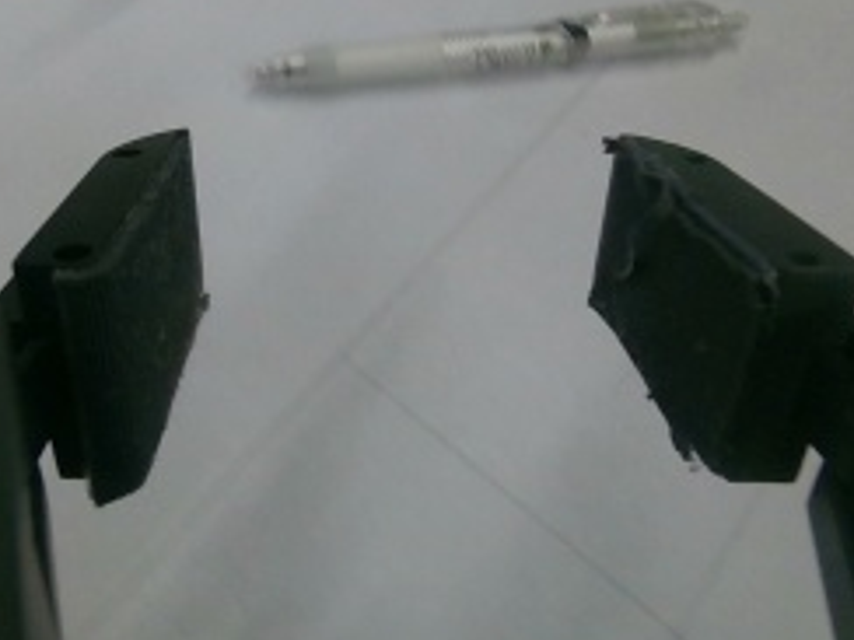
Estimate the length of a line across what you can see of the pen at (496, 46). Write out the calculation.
True size ≈ 14.7 cm
Edge pixels: (253, 74), (743, 19)
Size in pixels = √((743 - 253)² + (74 - 19)²) = 493 px
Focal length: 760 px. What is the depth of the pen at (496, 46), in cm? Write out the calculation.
Distance from the camera = focal length · true size / size in pixels = 760 · 14.7 / 493 = 22.7 cm
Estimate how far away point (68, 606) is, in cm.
15.2
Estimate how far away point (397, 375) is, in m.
0.178
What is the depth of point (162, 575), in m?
0.156
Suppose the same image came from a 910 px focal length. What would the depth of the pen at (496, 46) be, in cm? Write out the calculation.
Distance from the camera = focal length · true size / size in pixels = 910 · 14.7 / 493 = 27.1 cm
